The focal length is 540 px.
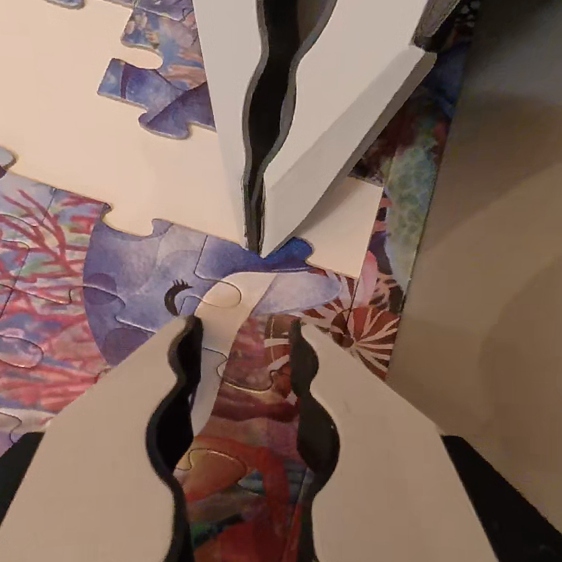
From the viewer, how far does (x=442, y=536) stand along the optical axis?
72mm

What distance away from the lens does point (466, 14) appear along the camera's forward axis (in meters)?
0.21

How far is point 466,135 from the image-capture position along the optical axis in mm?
193

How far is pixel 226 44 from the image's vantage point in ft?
0.46

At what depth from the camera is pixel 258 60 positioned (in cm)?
13.6

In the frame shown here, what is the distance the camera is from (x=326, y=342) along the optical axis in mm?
123

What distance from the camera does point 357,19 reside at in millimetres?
123

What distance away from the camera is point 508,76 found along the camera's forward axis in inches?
8.05

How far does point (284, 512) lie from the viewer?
0.443 feet
